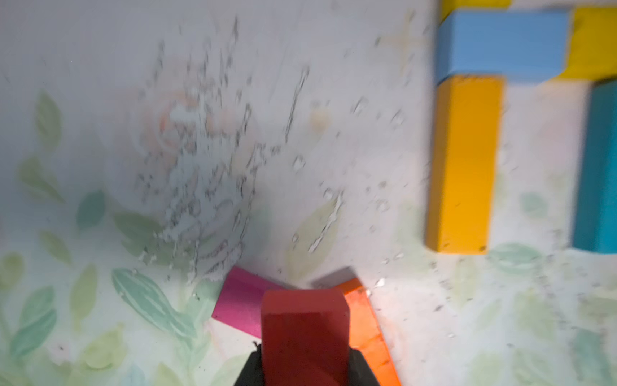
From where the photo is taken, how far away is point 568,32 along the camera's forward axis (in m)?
0.13

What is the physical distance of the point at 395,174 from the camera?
149mm

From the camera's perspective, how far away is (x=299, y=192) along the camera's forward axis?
14.8 centimetres

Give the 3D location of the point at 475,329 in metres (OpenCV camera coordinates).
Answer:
(0.109, 0.084, 0.154)

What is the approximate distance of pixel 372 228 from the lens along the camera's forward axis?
0.491ft

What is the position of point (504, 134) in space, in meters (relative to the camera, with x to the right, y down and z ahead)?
(0.116, -0.031, 0.149)

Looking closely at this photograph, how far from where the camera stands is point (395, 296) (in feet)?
0.50

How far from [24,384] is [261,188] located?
0.666 feet

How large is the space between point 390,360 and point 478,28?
18.2 cm

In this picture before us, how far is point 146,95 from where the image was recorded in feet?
0.47

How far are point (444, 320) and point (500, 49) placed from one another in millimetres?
148

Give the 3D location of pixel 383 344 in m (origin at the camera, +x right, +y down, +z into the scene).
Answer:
(0.048, 0.091, 0.149)

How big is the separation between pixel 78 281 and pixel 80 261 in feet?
0.04

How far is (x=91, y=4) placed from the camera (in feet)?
0.46

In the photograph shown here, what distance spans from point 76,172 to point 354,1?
0.609ft

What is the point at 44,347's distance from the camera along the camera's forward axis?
5.86 inches

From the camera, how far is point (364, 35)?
0.14m

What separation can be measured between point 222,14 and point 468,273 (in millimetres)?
205
